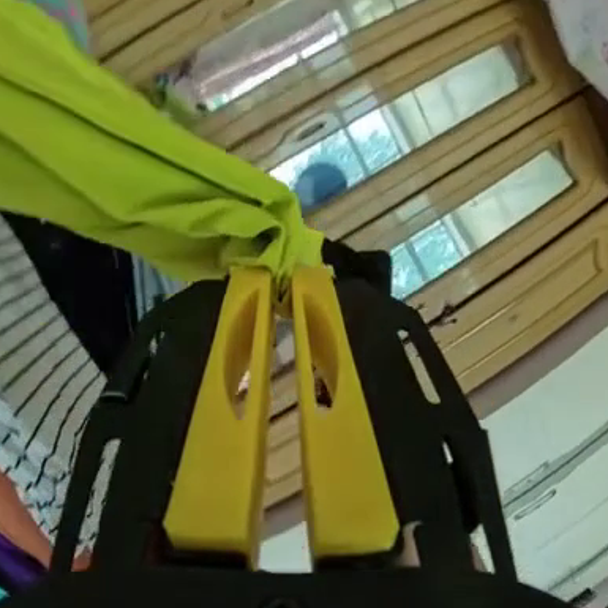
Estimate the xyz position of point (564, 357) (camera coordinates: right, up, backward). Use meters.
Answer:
(1.052, -0.224, -1.612)

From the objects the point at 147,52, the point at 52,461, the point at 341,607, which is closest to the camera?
the point at 341,607

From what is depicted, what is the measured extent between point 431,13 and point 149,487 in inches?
58.96

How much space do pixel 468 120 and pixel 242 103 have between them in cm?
73.3

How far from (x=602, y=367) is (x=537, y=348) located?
1.133 feet

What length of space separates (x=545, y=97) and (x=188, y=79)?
121.1cm

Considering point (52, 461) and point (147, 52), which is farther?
point (147, 52)

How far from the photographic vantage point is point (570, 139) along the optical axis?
139.8cm

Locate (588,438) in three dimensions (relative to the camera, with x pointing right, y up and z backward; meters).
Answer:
(1.365, -0.652, -1.830)

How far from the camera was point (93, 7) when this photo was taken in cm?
94.9

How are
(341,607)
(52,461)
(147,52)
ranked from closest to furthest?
(341,607)
(52,461)
(147,52)

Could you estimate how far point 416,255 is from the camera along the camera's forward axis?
1440 mm

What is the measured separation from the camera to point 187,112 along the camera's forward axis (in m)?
1.147

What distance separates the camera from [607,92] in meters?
1.163

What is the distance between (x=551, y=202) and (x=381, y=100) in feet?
2.473

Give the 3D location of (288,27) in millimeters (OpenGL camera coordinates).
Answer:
(-38, 787, -1114)

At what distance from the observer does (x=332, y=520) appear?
0.216ft

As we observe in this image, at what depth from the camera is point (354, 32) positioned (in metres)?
1.148

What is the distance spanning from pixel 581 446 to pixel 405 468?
7.551 ft

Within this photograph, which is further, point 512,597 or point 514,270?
point 514,270

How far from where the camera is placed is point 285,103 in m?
1.183

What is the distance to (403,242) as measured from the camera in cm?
140.4
